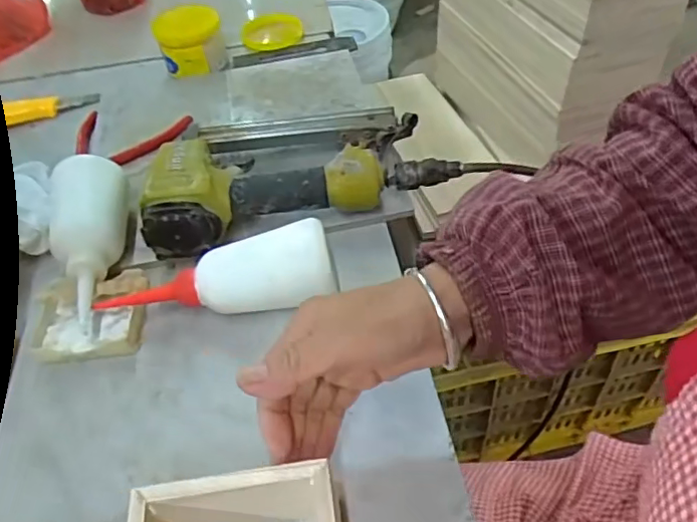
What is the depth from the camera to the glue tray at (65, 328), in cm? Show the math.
Opposite edges: (39, 318), (146, 318)
Real size across the view: about 8.3 cm
Size in pixels = 146 - 39 = 107 px
Focal length: about 570 px
Depth = focal length * real size / size in pixels = 570 * 8.3 / 107 = 44.2 cm
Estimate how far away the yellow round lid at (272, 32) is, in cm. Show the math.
Opposite edges: (240, 37), (303, 27)
Real size across the view: about 8.4 cm
Size in pixels = sqrt((303 - 240)^2 + (37 - 27)^2) = 64 px
Depth = focal length * real size / size in pixels = 570 * 8.4 / 64 = 74.8 cm
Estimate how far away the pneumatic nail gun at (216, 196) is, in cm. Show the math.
Opposite edges: (140, 203), (391, 175)
Real size across the view: about 22.4 cm
Size in pixels = sqrt((391 - 140)^2 + (203 - 175)^2) = 253 px
Depth = focal length * real size / size in pixels = 570 * 22.4 / 253 = 50.5 cm
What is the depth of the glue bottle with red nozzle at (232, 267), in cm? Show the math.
Opposite edges: (94, 309), (324, 233)
Real size across the view: about 18.1 cm
Size in pixels = sqrt((324 - 94)^2 + (309 - 233)^2) = 242 px
Depth = focal length * real size / size in pixels = 570 * 18.1 / 242 = 42.6 cm
